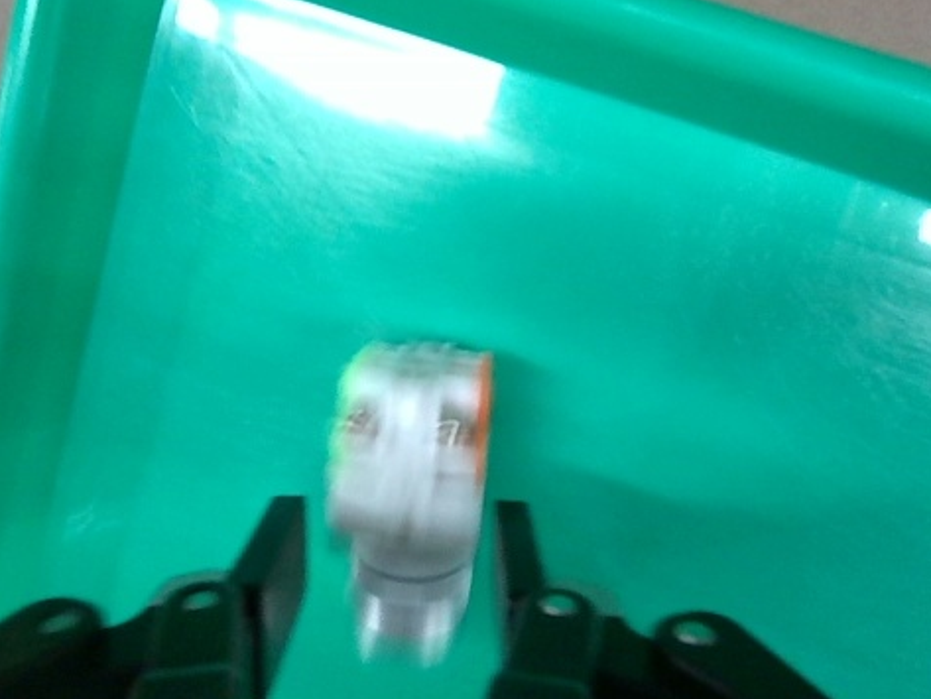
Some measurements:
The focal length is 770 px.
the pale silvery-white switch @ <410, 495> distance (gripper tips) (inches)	0.8
